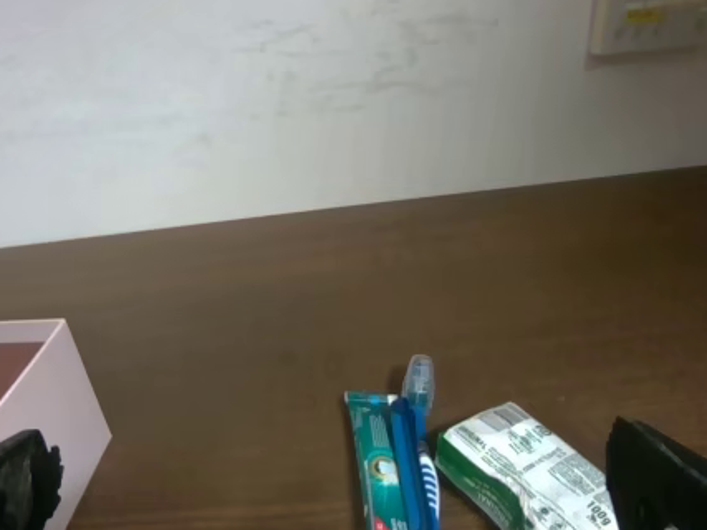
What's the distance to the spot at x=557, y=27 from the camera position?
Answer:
About 566mm
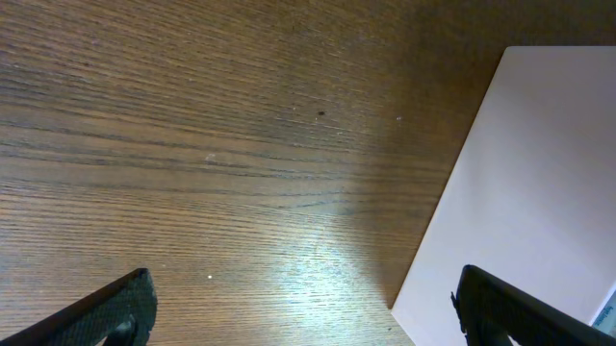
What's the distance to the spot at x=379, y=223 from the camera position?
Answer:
About 192mm
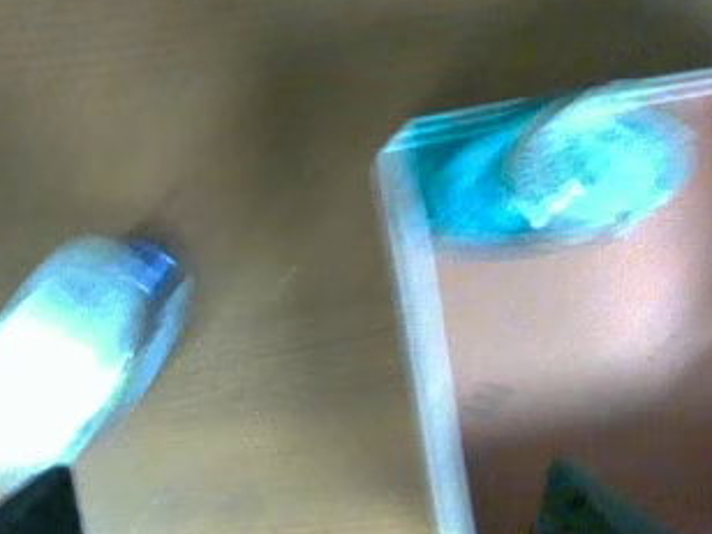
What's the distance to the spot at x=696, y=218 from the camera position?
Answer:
About 348mm
